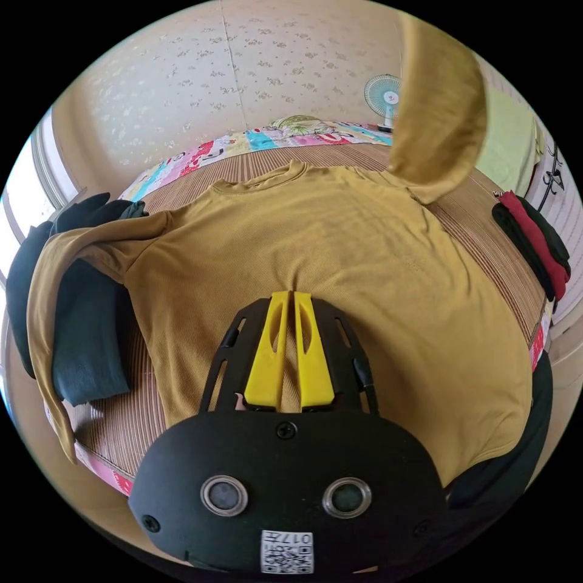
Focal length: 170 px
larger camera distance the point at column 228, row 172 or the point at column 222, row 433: The point at column 228, row 172
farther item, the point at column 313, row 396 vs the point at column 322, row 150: The point at column 322, row 150
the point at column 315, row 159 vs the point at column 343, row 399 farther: The point at column 315, row 159
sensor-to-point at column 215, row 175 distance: 447 mm
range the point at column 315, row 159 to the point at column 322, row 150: 127 mm
